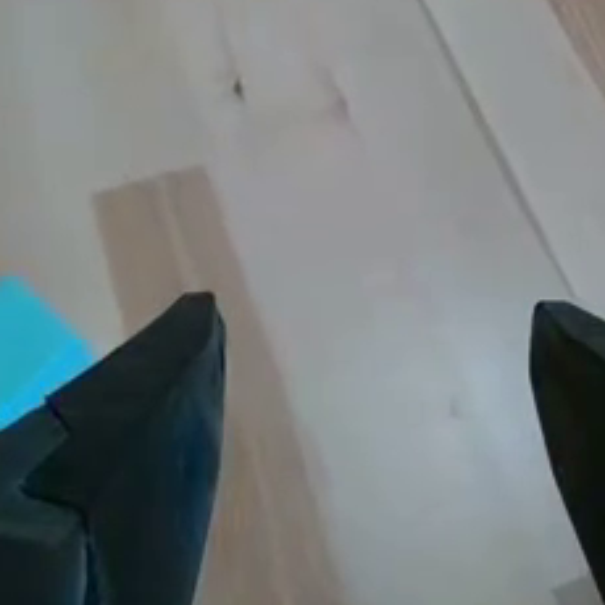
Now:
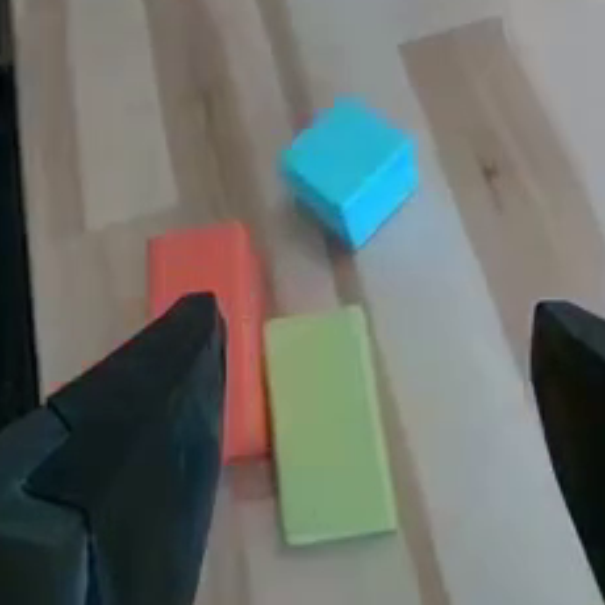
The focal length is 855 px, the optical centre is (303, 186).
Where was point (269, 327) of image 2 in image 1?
out of view
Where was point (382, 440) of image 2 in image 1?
out of view
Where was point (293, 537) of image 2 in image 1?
out of view
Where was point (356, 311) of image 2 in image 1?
hidden
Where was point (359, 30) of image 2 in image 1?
[51, 171]
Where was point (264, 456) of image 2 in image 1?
out of view
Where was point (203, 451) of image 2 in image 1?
on the gripper
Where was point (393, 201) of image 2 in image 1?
hidden
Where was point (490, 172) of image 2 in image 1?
hidden
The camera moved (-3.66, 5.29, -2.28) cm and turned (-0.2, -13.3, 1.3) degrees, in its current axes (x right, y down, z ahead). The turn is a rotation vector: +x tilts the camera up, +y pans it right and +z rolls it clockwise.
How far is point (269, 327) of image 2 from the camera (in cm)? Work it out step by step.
In image 1: out of view, so can't triangulate
Depth ≈ 24.4 cm
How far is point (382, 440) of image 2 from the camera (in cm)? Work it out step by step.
In image 1: out of view, so can't triangulate
Depth ≈ 23.0 cm
